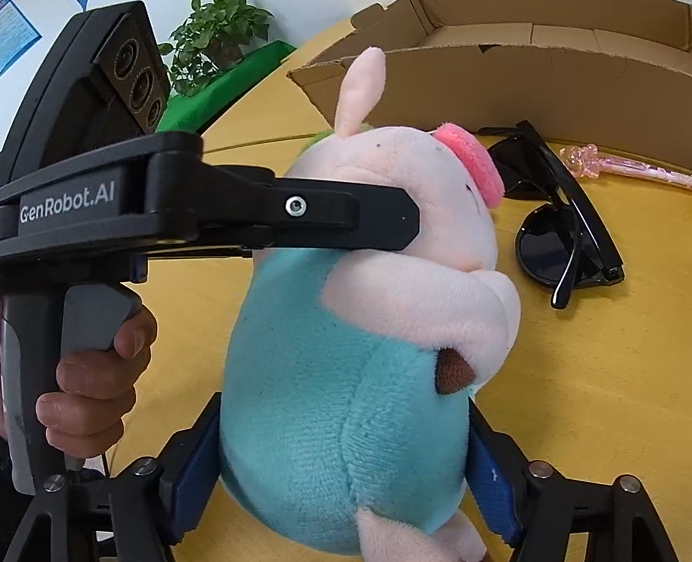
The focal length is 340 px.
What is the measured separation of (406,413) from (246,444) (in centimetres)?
4.3

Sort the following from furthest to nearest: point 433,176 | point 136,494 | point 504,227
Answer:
point 504,227 → point 433,176 → point 136,494

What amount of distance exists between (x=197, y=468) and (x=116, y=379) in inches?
2.23

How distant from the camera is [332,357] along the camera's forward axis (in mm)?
78

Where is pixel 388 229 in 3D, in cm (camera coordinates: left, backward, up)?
(-1.0, -8.3, 1.3)

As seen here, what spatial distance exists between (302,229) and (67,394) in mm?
111

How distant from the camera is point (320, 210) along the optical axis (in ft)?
0.241

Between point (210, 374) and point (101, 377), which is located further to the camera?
point (210, 374)

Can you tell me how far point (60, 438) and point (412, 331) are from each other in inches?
5.51

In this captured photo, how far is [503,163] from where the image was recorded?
0.577 ft

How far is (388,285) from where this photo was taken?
0.258ft

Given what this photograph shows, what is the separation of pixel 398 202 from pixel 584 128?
0.175 meters

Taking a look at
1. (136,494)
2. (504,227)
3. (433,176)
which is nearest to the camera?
(136,494)

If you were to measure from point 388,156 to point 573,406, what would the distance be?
0.358ft

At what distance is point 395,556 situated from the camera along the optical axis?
2.27 inches

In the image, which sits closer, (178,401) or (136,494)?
(136,494)

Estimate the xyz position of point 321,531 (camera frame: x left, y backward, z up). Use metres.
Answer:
(0.006, -0.070, -0.065)

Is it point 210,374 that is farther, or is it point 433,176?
point 210,374

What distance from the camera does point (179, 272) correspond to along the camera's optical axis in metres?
0.308

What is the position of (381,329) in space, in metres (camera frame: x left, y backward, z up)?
(-0.008, -0.078, -0.011)

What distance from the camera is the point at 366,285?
8.0cm

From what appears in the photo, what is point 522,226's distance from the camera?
0.502 ft

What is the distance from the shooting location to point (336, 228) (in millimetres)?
77
